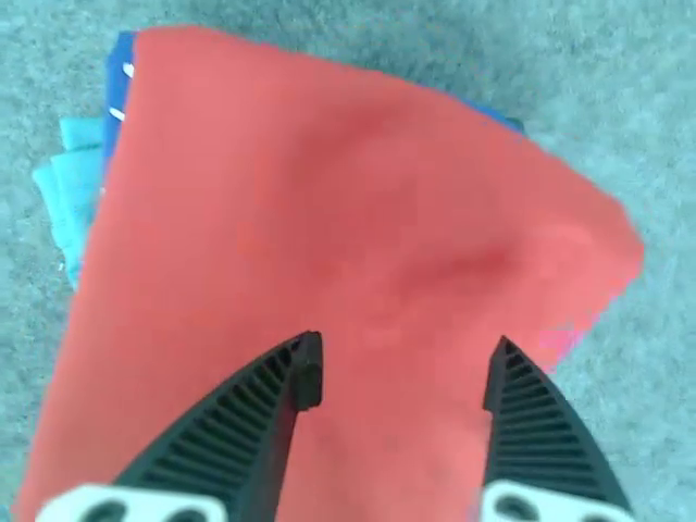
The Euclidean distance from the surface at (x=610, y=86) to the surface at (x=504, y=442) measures 0.21 meters.
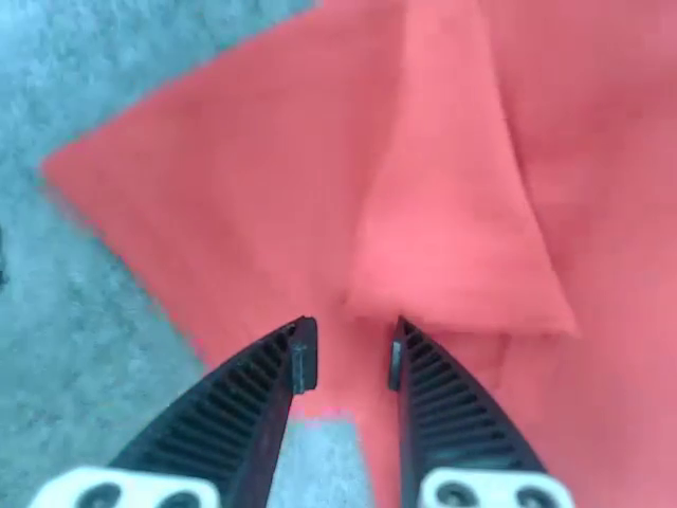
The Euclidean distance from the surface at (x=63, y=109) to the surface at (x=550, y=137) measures 0.13 meters.
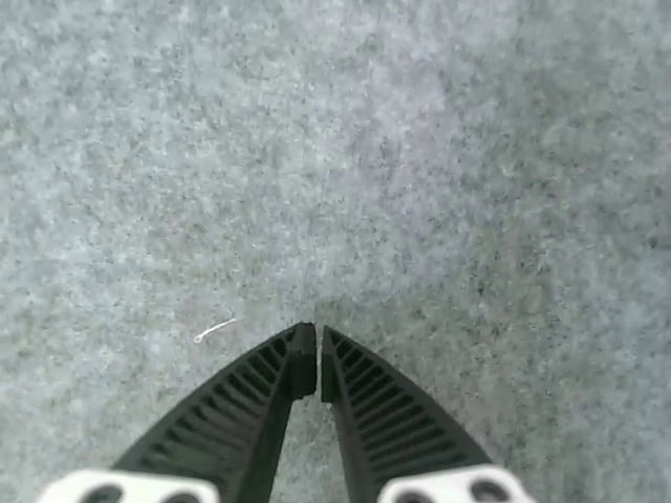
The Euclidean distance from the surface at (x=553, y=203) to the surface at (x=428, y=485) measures 0.10 meters.
